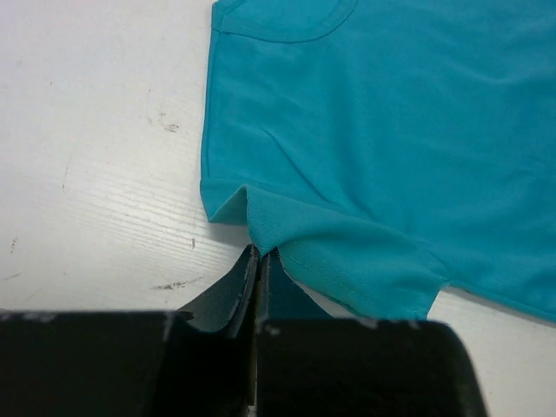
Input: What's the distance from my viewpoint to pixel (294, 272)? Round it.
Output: Somewhere near 8 inches.
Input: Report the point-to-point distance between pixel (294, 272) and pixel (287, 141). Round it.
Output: ~4 inches
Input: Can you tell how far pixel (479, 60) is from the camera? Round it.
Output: 12 inches or so.
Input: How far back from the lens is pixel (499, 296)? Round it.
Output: 9 inches, roughly.
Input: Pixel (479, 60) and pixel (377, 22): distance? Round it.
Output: It's about 4 inches.
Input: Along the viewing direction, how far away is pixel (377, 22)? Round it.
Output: It's 11 inches away.
